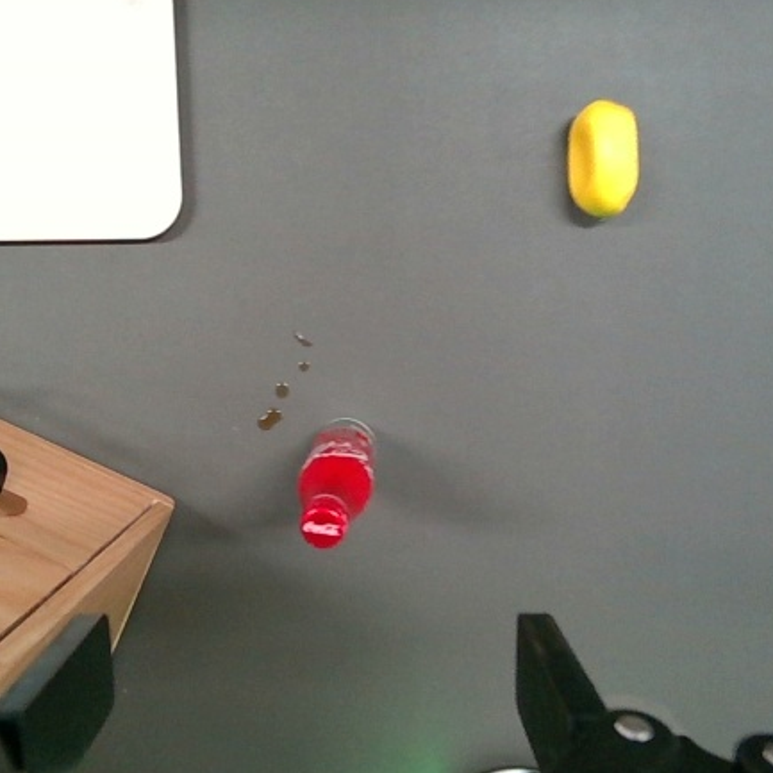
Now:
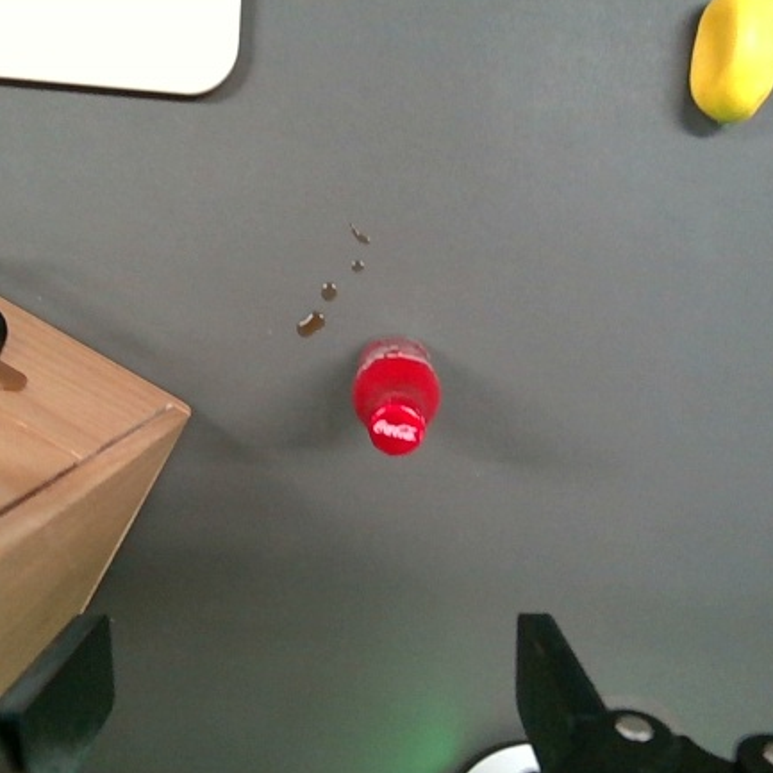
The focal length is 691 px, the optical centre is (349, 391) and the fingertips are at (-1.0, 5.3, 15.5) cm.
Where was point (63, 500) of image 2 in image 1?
[58, 612]
